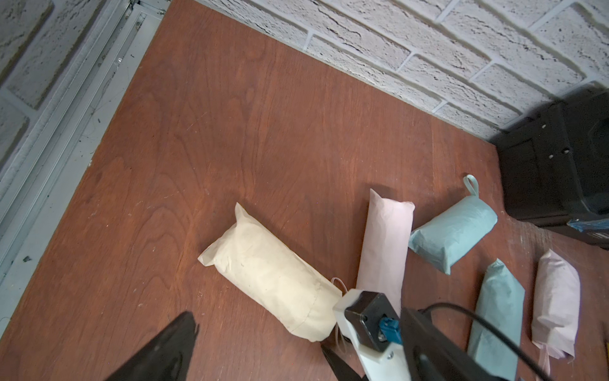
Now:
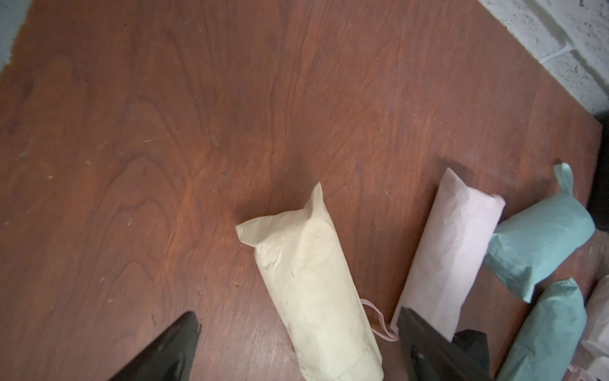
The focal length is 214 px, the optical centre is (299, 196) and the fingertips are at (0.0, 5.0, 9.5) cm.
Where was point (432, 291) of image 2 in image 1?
[372, 276]
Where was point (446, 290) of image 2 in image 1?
[382, 272]
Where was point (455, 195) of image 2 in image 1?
[376, 205]
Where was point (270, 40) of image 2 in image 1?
[238, 130]
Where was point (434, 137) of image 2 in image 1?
[359, 171]
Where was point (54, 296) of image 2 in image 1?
[104, 303]
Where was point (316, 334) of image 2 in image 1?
[277, 295]
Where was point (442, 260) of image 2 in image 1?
[375, 251]
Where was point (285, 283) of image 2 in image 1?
[241, 273]
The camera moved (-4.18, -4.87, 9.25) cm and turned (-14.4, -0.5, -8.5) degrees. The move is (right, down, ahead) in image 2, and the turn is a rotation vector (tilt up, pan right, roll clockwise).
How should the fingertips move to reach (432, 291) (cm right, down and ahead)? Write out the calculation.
In image 1: (372, 276)
Lens distortion: small
With the camera's turn undone = (372, 276) rotated by (14.4, 0.5, 8.5) degrees = (361, 228)
Shift in x = 361 - 432 = -71 px
Pixels from centre = 361 - 299 = 62 px
Depth = (focal length * move right - pixels from centre * move ahead) / shift = (214 * (-4.18) - 62 * 9.25) / (-71) = (-894.52 - 573.5) / (-71) = -1468.02 / (-71) = 20.7 cm
Right of the camera ~ 12.9 cm
Down from the camera ~ 8.7 cm
Offset = (right, down, depth) - fingertips = (12.9, 8.7, 20.7) - (0.0, 5.0, 9.5) = (12.9, 3.7, 11.2) cm
Between the fingers? no
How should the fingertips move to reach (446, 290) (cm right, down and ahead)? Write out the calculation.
In image 1: (382, 272)
Lens distortion: small
With the camera's turn undone = (382, 272) rotated by (14.4, 0.5, 8.5) degrees = (371, 226)
Shift in x = 371 - 446 = -75 px
Pixels from centre = 371 - 299 = 72 px
Depth = (focal length * move right - pixels from centre * move ahead) / shift = (214 * (-4.18) - 72 * 9.25) / (-75) = (-894.52 - 666) / (-75) = -1560.52 / (-75) = 20.8 cm
Right of the camera ~ 14.3 cm
Down from the camera ~ 8.5 cm
Offset = (right, down, depth) - fingertips = (14.3, 8.5, 20.8) - (0.0, 5.0, 9.5) = (14.3, 3.5, 11.3) cm
Between the fingers? no
